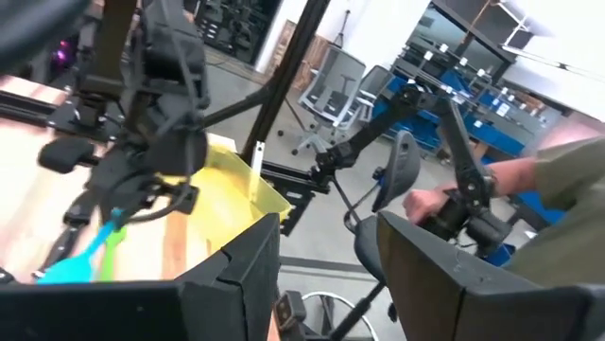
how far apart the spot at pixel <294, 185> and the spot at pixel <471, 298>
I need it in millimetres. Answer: About 842 millimetres apart.
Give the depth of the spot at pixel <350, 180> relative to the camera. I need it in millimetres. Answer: Looks like 3353 millimetres.
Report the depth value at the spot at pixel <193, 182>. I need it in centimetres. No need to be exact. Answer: Depth: 70 centimetres.
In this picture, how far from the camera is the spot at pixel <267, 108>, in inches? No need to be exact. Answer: It's about 29 inches away.
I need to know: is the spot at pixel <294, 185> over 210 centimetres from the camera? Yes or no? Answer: no
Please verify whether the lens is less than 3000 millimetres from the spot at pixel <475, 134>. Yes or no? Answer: no
